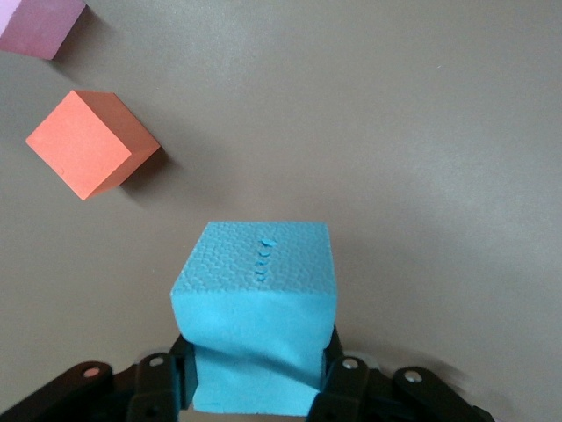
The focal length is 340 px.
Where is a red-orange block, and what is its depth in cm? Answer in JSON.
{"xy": [90, 140], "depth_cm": 25.9}
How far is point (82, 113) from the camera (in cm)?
25.4
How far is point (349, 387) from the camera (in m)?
0.10
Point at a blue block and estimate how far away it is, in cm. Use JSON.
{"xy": [255, 294], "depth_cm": 11.5}
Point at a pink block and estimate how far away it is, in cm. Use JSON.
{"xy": [36, 26], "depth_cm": 26.0}
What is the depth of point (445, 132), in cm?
30.3
